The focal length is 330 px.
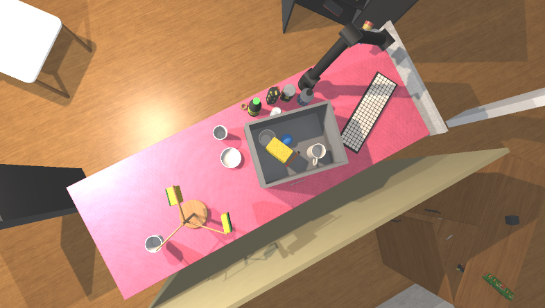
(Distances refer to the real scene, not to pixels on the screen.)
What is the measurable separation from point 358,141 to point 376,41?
1.771 feet

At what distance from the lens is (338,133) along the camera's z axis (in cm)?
151.1

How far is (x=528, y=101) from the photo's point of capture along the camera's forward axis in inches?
78.02

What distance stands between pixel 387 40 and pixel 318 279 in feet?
6.05

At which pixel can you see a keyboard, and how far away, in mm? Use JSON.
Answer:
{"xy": [367, 112], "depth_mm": 1749}

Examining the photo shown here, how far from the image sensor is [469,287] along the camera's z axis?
1.80 m

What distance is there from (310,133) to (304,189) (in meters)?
0.29

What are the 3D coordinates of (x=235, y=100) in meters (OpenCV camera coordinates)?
(-0.285, -0.410, 2.570)

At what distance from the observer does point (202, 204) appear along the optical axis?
1624mm

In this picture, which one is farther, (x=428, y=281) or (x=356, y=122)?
(x=428, y=281)

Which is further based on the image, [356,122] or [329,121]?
[356,122]

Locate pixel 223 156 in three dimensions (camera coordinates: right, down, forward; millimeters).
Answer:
(-242, 14, 1655)

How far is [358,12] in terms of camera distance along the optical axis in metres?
2.55

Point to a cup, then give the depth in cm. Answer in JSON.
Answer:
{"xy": [266, 137], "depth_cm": 168.9}

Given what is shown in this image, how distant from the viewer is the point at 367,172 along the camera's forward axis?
239.2cm

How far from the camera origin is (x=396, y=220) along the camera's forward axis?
7.281ft

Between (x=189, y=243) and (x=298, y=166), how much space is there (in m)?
0.66

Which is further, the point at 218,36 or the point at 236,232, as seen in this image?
the point at 218,36

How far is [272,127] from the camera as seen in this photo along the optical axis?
170.0 centimetres

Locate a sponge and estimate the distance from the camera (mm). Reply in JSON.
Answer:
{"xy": [172, 195], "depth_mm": 1311}
